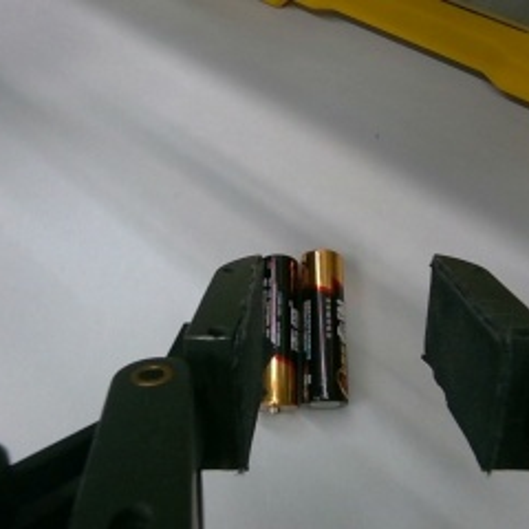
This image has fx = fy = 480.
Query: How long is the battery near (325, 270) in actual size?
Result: 0.051 meters
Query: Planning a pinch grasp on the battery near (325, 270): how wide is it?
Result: 0.013 meters
